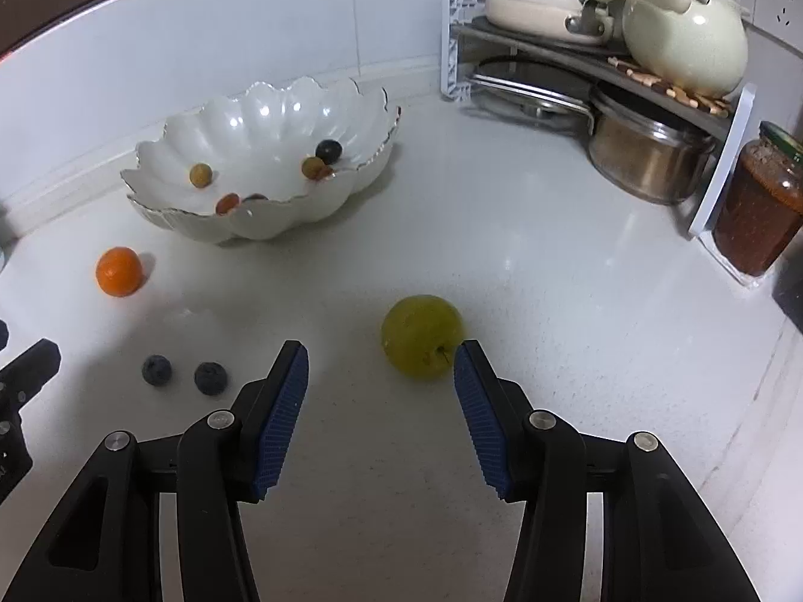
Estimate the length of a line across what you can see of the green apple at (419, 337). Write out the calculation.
Actual size ≈ 4.8 cm
Endpoints: (404, 375), (437, 296)
Size in the image = √((437 - 404)² + (375 - 296)²) = 86 px
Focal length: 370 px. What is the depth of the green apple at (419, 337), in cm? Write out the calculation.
Depth = focal length · actual size / size in the image = 370 · 4.8 / 86 = 20.7 cm
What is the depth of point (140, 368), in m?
0.218
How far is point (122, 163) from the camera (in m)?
0.395
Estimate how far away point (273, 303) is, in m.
0.261
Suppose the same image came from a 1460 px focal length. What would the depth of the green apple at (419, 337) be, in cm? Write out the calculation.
Depth = focal length · actual size / size in the image = 1460 · 4.8 / 86 = 81.5 cm
